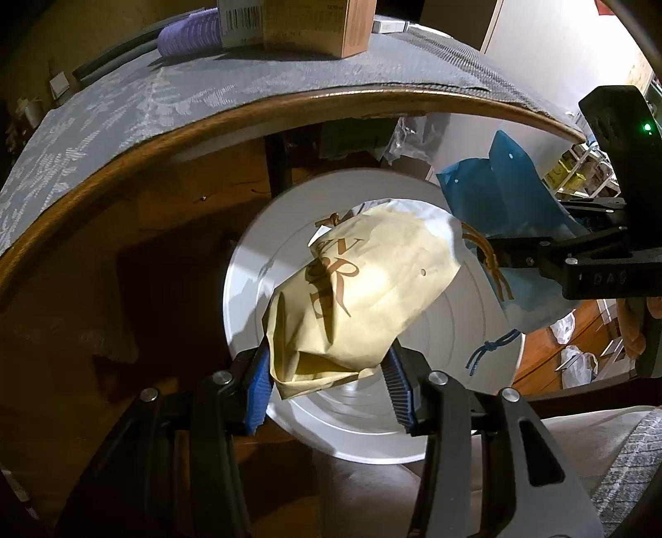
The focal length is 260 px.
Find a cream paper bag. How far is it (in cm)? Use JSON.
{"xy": [332, 322], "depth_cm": 8.1}
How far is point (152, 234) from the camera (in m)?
0.946
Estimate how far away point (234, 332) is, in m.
0.175
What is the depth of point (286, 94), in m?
0.084
